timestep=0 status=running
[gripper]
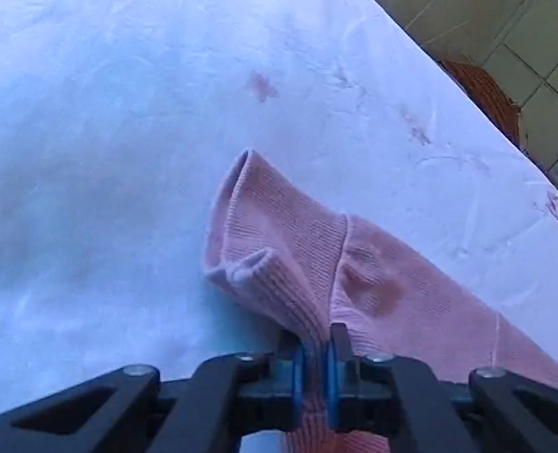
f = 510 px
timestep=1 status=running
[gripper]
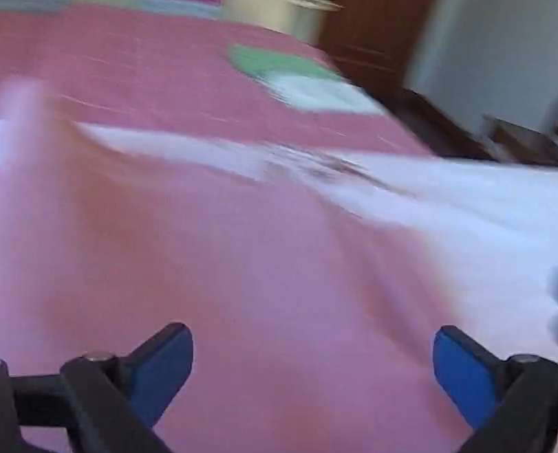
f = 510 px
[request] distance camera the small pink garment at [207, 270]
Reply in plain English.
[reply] Its depth is about 0.238 m.
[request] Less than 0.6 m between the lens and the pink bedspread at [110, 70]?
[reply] no
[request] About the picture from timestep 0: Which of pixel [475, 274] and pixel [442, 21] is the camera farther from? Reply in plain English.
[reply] Pixel [442, 21] is the farther one.
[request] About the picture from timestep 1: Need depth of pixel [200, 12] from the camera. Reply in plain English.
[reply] That's 2.311 m.
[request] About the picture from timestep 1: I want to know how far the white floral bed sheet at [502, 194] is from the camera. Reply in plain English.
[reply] Looks like 0.454 m.
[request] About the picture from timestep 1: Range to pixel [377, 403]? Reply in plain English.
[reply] 0.200 m or so.
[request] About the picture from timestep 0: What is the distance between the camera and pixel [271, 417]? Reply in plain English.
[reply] The depth is 0.097 m.
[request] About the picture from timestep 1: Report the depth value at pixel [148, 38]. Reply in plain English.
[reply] Approximately 1.456 m.
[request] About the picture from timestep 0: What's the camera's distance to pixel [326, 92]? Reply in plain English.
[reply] It's roughly 0.267 m from the lens.
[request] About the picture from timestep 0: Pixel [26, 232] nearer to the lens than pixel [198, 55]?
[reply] yes
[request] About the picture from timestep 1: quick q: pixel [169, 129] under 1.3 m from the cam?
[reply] yes
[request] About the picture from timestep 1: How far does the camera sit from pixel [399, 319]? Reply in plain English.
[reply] About 0.247 m.
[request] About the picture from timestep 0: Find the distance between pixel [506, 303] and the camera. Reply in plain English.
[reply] 0.261 m from the camera.
